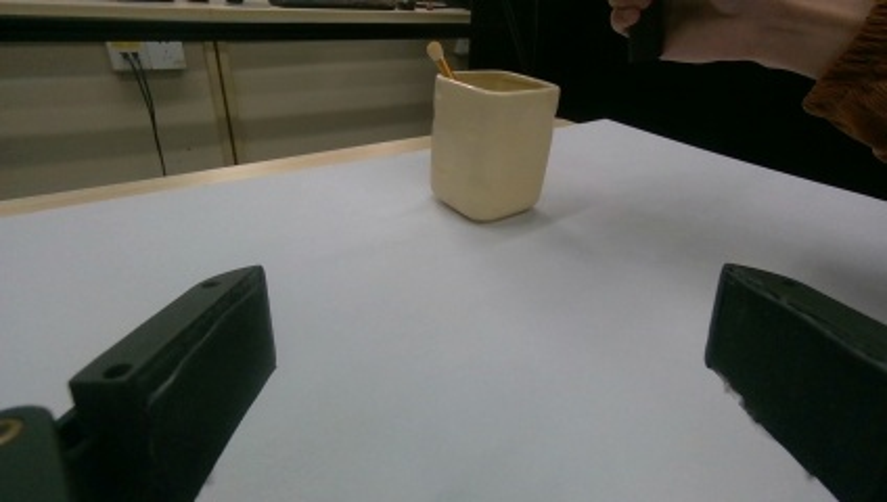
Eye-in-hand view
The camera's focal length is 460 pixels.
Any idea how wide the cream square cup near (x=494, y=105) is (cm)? 9.8 cm.
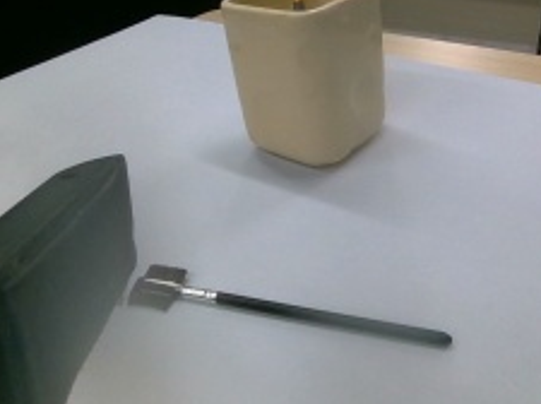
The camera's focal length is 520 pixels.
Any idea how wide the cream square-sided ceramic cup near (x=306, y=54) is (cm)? 9.5 cm.
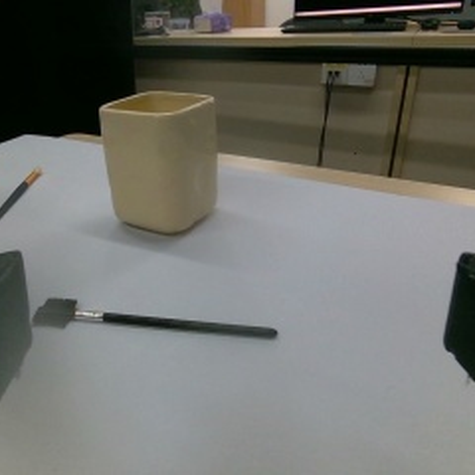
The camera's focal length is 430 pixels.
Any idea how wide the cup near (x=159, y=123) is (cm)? 9.8 cm.
